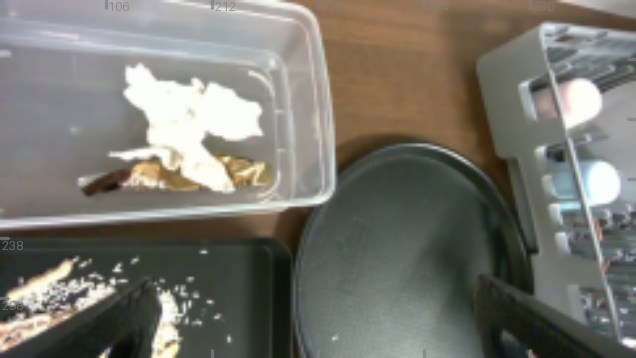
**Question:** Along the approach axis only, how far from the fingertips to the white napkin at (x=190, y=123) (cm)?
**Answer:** 23.4

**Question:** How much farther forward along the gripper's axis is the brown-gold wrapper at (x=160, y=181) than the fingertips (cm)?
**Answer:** 19.3

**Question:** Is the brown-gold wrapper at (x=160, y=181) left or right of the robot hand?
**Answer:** left

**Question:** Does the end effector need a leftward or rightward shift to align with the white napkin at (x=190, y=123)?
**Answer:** left

